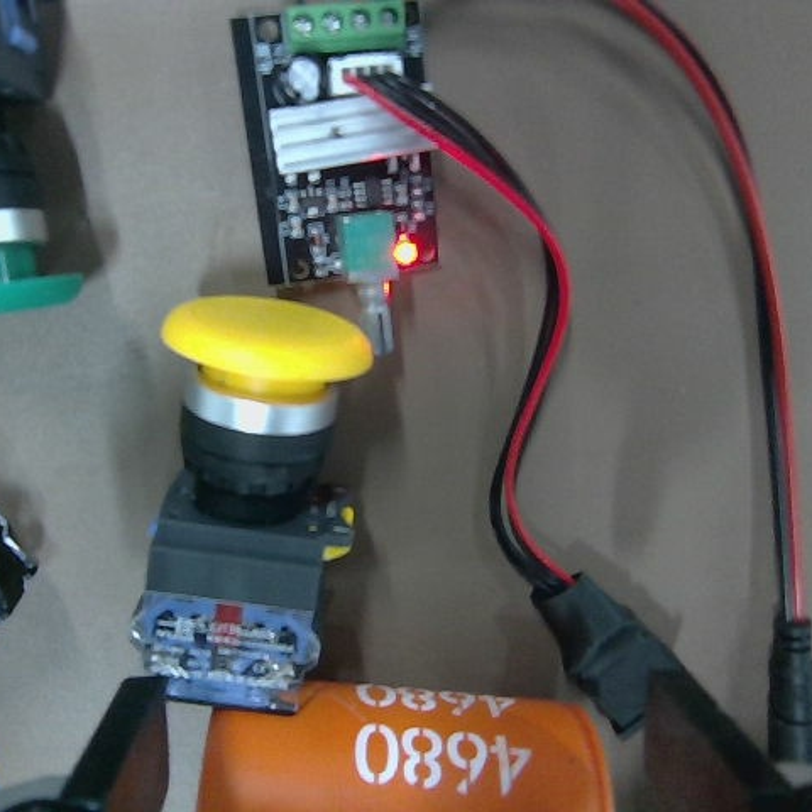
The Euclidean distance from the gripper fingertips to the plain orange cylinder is 1.3 centimetres.
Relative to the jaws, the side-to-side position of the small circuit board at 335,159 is 1.3 centimetres to the left.
